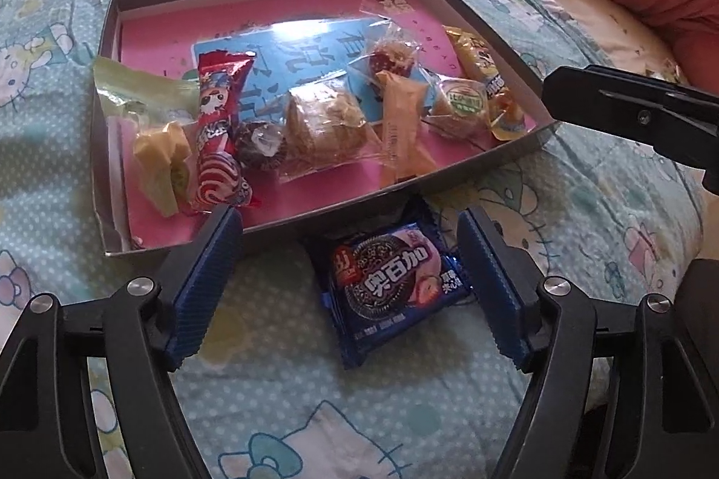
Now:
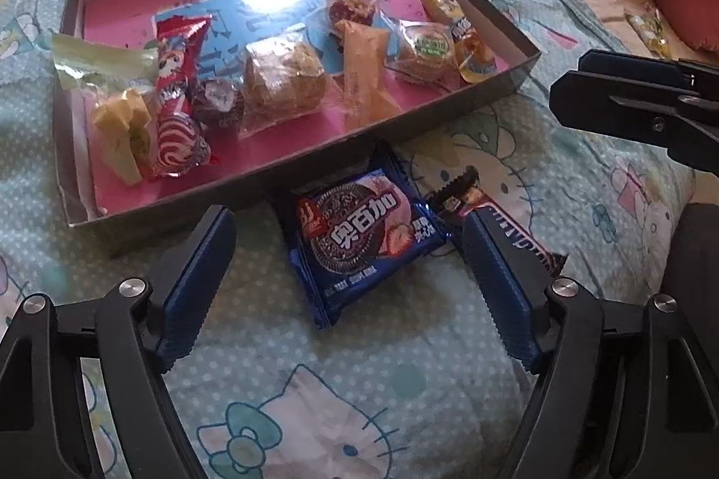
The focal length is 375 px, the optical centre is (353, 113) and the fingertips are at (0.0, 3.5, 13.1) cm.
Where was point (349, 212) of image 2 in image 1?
[383, 262]
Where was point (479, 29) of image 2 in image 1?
[512, 88]
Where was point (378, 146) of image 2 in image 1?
[412, 198]
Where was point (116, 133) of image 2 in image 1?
[156, 166]
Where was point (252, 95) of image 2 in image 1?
[294, 141]
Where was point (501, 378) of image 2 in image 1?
[509, 421]
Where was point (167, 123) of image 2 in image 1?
[210, 161]
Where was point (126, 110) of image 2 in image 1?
[168, 145]
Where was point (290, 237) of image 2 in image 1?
[322, 280]
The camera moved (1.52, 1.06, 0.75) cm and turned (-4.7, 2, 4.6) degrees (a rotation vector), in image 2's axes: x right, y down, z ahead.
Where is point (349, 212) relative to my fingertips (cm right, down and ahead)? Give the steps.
Same point in image 1: (383, 262)
Lens distortion: too large to triangulate
Depth: about 16.1 cm
Right of the camera = (x - centre x) * depth / focal length = (349 - 353) * 16.1 / 375 = -0.2 cm
Down from the camera = (y - centre y) * depth / focal length = (212 - 113) * 16.1 / 375 = 4.3 cm
From the fingertips = (right, down, depth) - fingertips = (-0.2, 4.3, 16.1) - (0.0, 3.5, 13.1) = (-0.2, 0.8, 3.0) cm
Would closing now pinch that exact spot? no
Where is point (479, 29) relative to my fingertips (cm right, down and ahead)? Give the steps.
Same point in image 1: (512, 88)
Lens distortion: too large to triangulate
Depth: about 28.4 cm
Right of the camera: about 10.2 cm
Down from the camera: about -6.7 cm
From the fingertips = (right, down, depth) - fingertips = (10.2, -6.7, 28.4) - (0.0, 3.5, 13.1) = (10.2, -10.2, 15.3) cm
Would closing now pinch that exact spot? no
